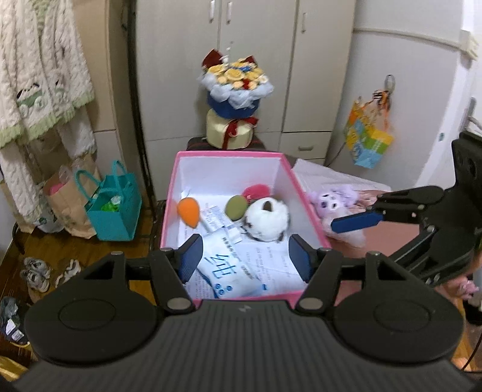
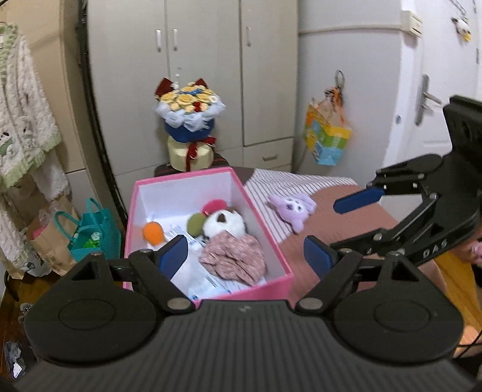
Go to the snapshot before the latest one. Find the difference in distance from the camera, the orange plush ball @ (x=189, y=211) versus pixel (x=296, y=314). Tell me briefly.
About 33.0 cm further away.
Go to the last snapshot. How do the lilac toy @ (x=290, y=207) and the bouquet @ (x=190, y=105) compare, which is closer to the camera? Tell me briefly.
the lilac toy
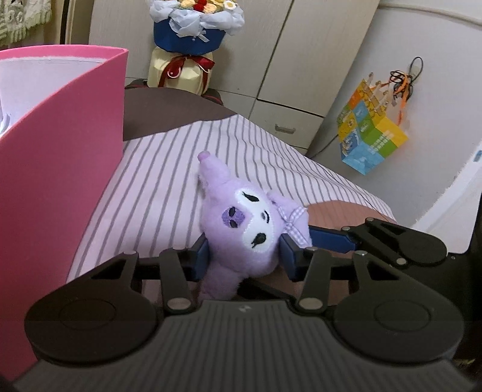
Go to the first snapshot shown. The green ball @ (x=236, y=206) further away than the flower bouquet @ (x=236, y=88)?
no
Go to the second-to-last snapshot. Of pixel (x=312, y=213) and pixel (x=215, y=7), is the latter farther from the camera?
yes
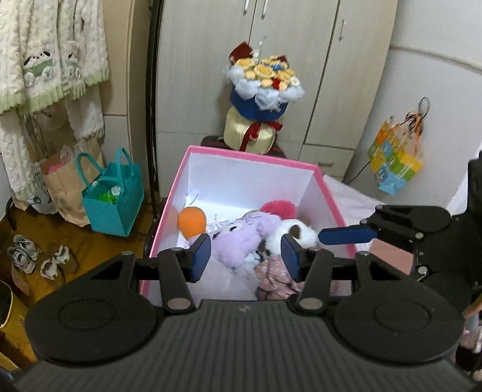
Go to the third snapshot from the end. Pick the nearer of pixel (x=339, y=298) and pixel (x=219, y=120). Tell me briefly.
Pixel (x=339, y=298) is the nearer one.
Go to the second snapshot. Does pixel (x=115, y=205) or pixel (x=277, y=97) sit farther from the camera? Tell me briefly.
Farther: pixel (x=277, y=97)
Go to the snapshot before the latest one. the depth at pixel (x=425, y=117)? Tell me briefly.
Roughly 45.5 cm.
